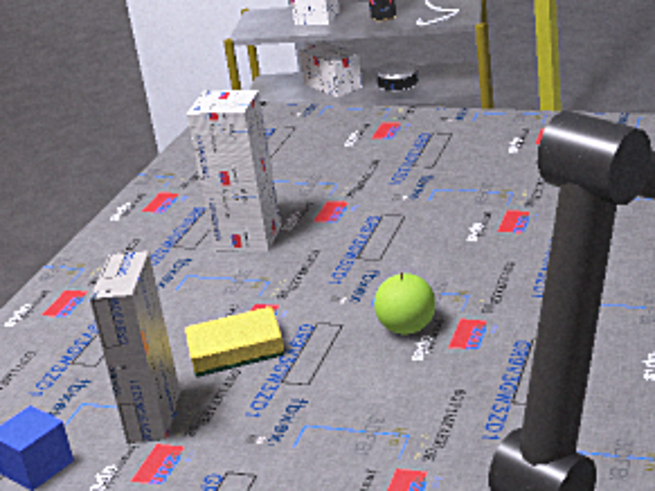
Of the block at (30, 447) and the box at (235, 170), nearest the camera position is the block.
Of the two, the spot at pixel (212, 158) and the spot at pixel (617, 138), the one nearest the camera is the spot at pixel (617, 138).
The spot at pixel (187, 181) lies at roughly 1.86 meters from the camera.
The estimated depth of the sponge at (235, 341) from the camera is 1.42 meters.
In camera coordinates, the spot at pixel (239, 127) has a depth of 1.56 meters.
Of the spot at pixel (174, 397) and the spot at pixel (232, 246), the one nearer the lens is the spot at pixel (174, 397).
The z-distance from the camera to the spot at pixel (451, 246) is 1.59 meters.
